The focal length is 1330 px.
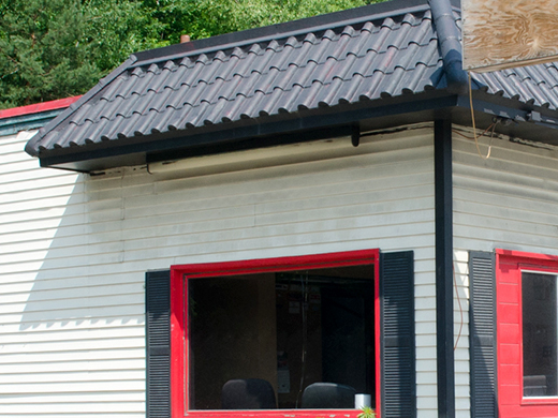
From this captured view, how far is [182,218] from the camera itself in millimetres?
11900

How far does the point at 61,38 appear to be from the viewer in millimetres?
38677

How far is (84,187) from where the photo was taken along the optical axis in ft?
41.6

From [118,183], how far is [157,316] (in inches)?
52.8

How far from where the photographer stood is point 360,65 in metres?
10.3

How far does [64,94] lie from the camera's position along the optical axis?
38675mm

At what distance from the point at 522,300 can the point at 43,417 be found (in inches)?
186

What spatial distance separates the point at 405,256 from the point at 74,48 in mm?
29641

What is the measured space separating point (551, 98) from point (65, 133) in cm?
412

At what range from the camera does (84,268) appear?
41.3 feet

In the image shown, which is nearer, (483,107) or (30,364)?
(483,107)

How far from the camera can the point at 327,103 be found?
32.7 feet

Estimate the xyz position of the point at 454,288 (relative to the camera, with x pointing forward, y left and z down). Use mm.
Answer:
(10144, -1336, 615)

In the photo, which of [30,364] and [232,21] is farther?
[232,21]

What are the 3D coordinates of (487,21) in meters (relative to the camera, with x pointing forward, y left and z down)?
(8.79, -1.38, -1.25)

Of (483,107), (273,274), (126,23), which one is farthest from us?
(126,23)

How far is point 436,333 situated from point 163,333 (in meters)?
2.68

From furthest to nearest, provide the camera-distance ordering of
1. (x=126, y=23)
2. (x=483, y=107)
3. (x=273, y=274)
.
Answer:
(x=126, y=23), (x=273, y=274), (x=483, y=107)

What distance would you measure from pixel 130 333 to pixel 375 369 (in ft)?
8.22

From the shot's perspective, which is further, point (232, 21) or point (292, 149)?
point (232, 21)

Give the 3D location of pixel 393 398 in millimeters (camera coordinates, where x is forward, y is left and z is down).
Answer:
(10306, -882, 1463)

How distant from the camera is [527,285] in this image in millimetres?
10841

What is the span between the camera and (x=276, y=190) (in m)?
11.3
